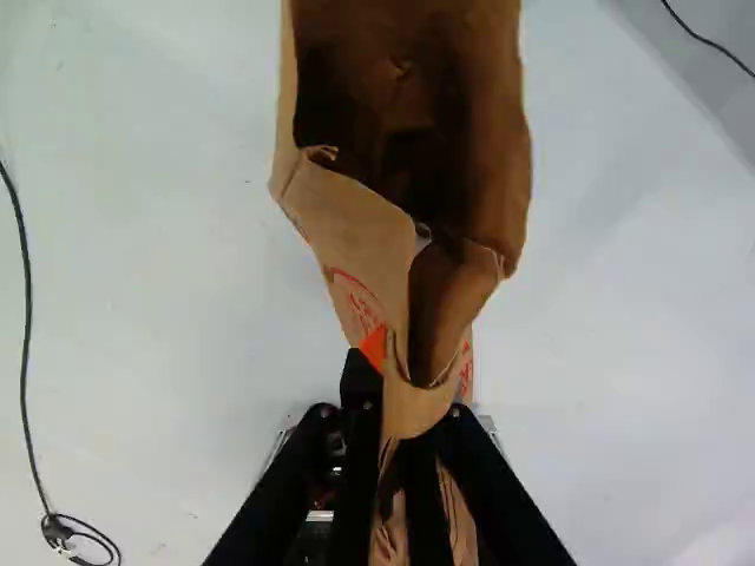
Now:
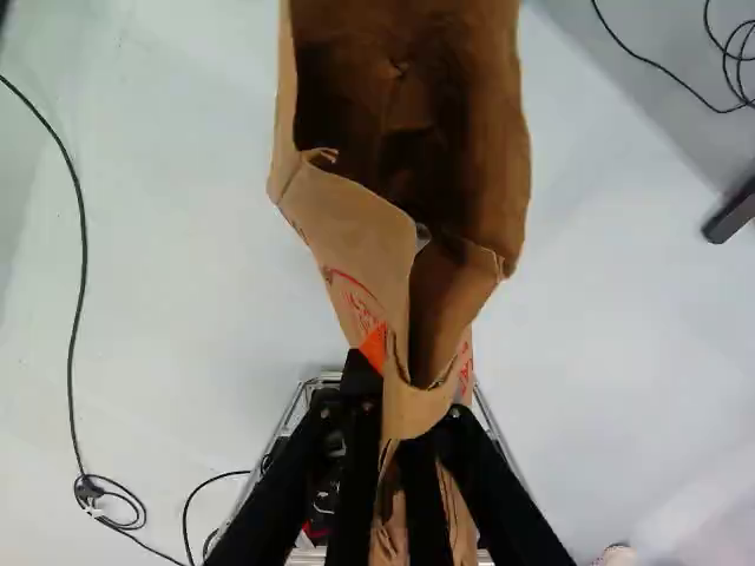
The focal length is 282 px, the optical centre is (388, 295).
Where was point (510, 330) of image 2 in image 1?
[532, 364]
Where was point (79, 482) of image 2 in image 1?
[46, 522]
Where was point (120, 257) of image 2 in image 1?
[67, 279]
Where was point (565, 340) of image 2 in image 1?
[597, 374]
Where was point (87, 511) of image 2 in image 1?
[58, 550]
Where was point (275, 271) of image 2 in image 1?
[251, 296]
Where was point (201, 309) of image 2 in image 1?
[164, 339]
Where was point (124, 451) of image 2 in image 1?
[90, 491]
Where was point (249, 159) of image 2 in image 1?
[214, 160]
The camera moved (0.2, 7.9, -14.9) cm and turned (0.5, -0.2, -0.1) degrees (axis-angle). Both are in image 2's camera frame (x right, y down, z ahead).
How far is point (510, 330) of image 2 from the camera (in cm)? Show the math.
Same point in image 1: (532, 364)
Lens distortion: small
Corrected for the turn = (532, 364) rotated by (-0.5, 0.2, 0.1) degrees = (533, 367)
Disparity in y = 367 - 330 = 37 px
Pixels from centre = 367 - 295 = 72 px
Depth = (focal length * move down - pixels from centre * move ahead) / disparity = (282 * 7.9 - 72 * (-14.9)) / 37 = (2227.8 - (-1072.8)) / 37 = 3300.6 / 37 = 89.2 cm
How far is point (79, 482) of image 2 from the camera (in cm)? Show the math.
Same point in image 1: (46, 522)
Lens distortion: too large to triangulate
Depth by eye ~ 110.8 cm
